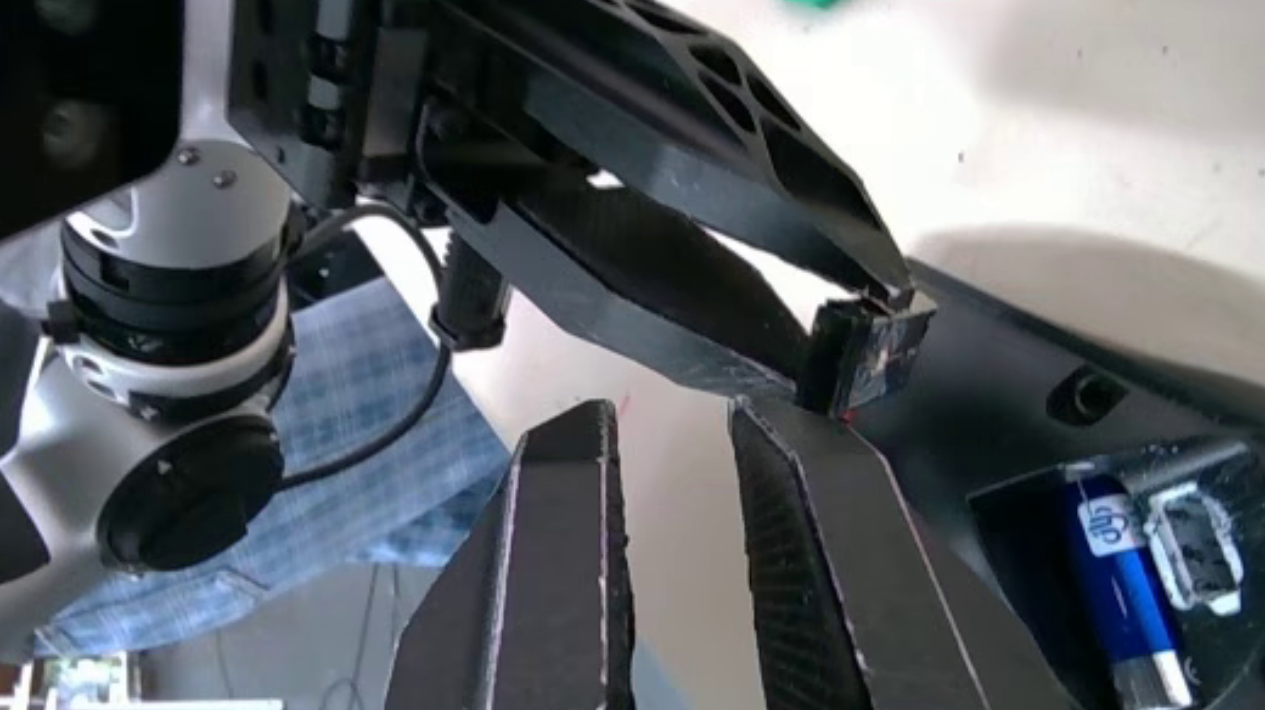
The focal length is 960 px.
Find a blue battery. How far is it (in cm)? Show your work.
Pixel: (1127, 609)
Edges: (1089, 607), (1158, 585)
Size in the image = sqrt((1158 - 1089)^2 + (607 - 585)^2) = 72 px
True size ≈ 1.0 cm
Depth = focal length * true size / size in the image = 960 * 1.0 / 72 = 13.3 cm
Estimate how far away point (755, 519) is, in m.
0.085
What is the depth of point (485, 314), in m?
0.176
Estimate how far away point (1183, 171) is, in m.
0.159
